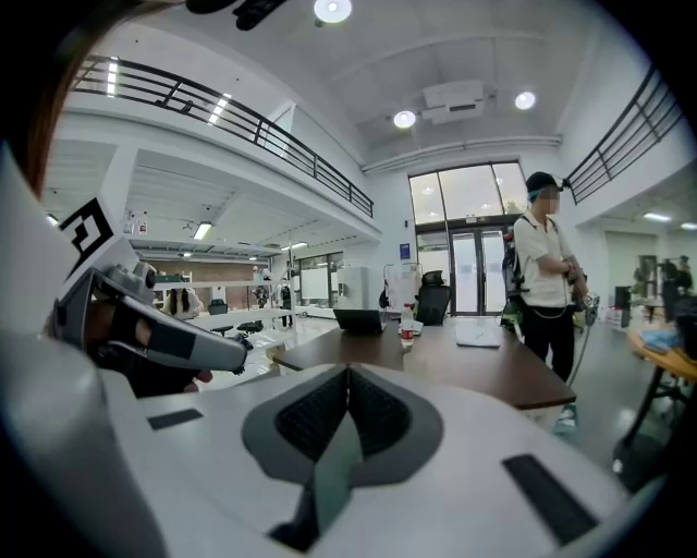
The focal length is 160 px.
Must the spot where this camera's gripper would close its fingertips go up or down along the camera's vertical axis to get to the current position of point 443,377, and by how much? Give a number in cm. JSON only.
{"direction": "down", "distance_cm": 28.3}

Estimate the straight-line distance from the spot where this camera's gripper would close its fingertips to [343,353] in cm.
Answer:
73.2

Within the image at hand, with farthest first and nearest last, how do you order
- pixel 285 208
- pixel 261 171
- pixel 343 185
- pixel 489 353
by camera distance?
pixel 343 185, pixel 285 208, pixel 261 171, pixel 489 353

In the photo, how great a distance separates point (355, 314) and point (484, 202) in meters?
4.915

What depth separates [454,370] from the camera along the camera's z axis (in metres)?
0.522

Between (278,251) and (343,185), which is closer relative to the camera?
(278,251)

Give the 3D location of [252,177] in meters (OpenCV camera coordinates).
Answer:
(-1.188, -1.276, 1.611)

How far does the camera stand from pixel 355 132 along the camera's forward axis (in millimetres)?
3746

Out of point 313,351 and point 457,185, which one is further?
point 457,185

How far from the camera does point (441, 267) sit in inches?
162.99

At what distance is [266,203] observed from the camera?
2.594 meters

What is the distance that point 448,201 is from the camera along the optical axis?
3.958 m

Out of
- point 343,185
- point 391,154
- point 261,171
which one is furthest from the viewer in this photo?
point 391,154

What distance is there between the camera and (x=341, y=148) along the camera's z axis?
3708 mm

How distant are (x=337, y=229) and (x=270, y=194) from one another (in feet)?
7.819

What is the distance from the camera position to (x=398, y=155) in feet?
13.184

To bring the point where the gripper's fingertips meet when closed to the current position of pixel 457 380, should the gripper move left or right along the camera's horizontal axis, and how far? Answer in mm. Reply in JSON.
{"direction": "right", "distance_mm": 372}

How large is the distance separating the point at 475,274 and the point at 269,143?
5.284 m

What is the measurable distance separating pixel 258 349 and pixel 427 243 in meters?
4.589

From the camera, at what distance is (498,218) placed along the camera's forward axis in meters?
3.260

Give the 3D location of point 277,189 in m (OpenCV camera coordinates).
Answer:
(-0.982, -1.254, 1.921)

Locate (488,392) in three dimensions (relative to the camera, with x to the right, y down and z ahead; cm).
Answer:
(41.6, 33.3, 35.1)

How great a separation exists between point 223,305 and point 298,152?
3.884m

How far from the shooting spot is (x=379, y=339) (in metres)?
0.944

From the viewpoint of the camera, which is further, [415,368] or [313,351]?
[313,351]

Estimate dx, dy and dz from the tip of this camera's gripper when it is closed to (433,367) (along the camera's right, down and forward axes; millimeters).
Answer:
(336, 282, 458)

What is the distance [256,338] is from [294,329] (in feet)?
1.895
